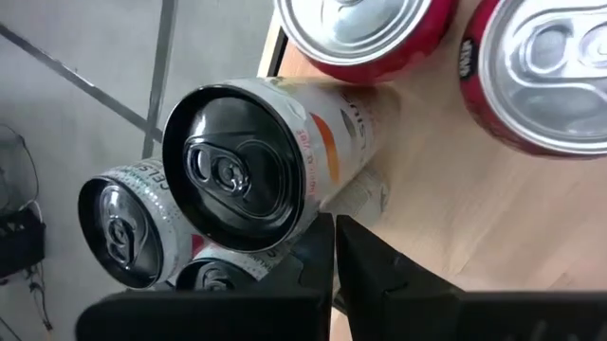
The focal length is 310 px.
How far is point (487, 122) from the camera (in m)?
0.09
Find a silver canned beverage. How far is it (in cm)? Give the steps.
Position in the image: (144, 241)
Endpoints: (107, 172), (166, 280)
Span in the image = sqrt((166 - 107)^2 + (280 - 172)^2) = 123 px
True span: about 5.1 cm
Distance = focal length * true span / span in the image = 310 * 5.1 / 123 = 12.9 cm
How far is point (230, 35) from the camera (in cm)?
124.5
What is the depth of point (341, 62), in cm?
10.1
